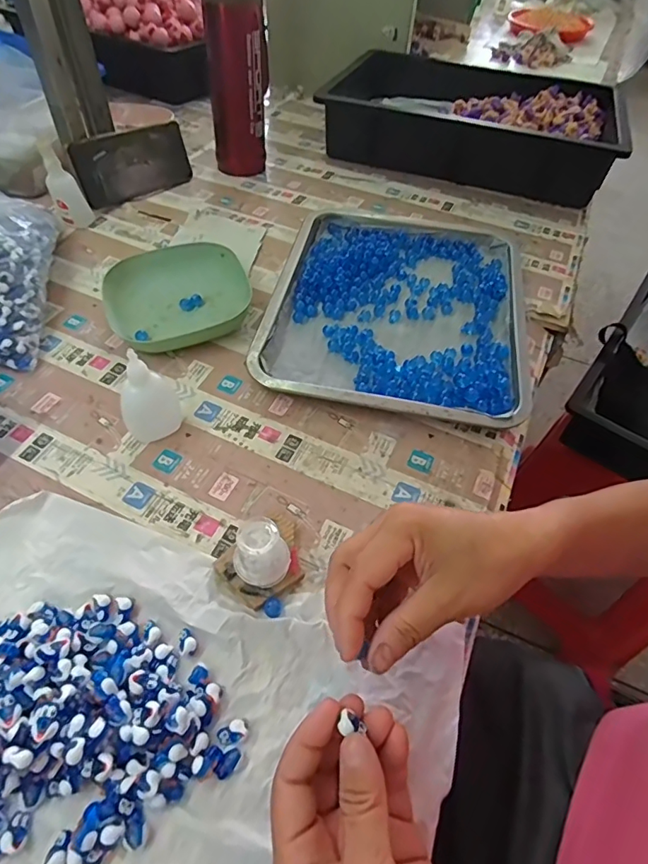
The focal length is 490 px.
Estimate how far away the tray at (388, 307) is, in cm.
53.7
